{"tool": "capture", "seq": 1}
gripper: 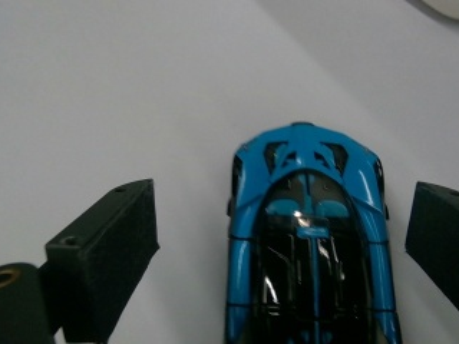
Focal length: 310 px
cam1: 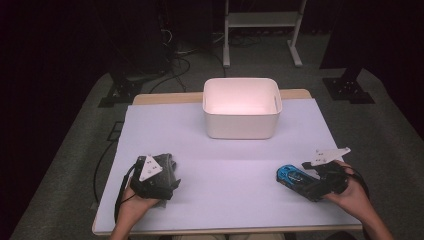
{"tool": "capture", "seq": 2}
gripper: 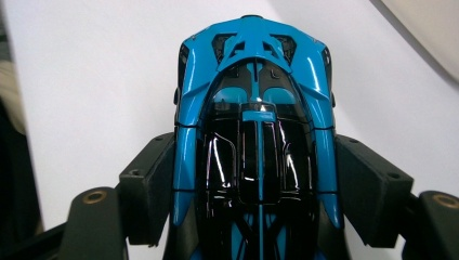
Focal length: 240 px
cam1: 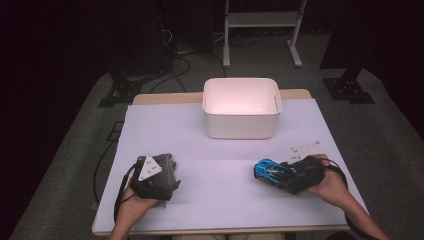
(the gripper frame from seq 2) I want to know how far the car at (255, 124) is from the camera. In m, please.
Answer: 0.078 m
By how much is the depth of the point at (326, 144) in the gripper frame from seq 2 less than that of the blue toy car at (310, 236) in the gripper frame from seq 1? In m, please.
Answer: 0.037 m
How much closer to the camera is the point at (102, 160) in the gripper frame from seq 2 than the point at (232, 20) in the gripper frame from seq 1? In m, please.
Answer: 0.056 m
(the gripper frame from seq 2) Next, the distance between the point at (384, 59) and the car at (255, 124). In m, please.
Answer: 0.168 m
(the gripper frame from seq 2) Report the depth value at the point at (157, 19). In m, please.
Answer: 0.205 m
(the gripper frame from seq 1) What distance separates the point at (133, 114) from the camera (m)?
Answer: 0.187 m
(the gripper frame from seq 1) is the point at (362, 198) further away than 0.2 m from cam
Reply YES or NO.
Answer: NO
